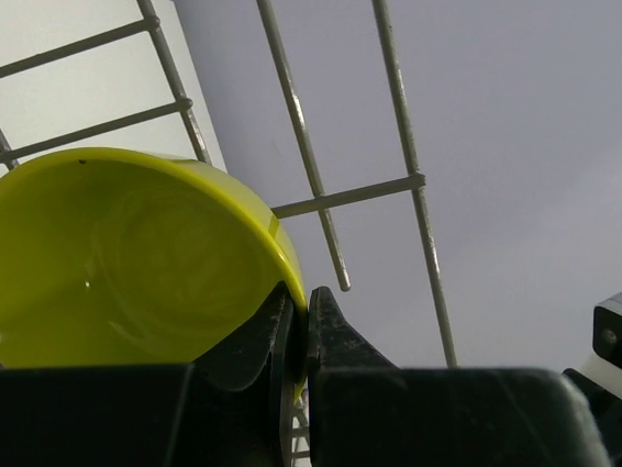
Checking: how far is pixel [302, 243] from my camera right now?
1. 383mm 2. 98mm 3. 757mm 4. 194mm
3

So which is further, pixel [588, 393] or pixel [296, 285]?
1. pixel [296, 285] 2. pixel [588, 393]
2

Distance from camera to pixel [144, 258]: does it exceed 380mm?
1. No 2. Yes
1

